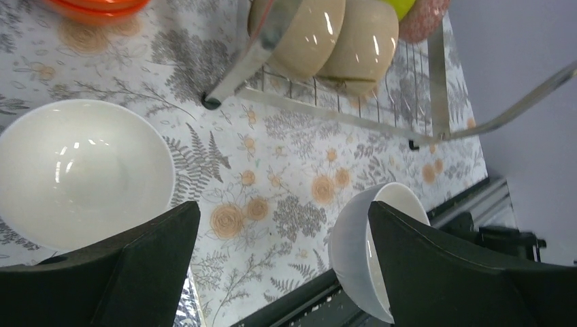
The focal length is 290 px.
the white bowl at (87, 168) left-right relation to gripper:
left
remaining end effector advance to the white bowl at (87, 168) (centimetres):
9.0
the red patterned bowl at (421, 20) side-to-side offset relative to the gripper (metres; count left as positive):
-0.188
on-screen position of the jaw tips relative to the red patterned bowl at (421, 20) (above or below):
below
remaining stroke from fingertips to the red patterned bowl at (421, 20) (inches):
13.4
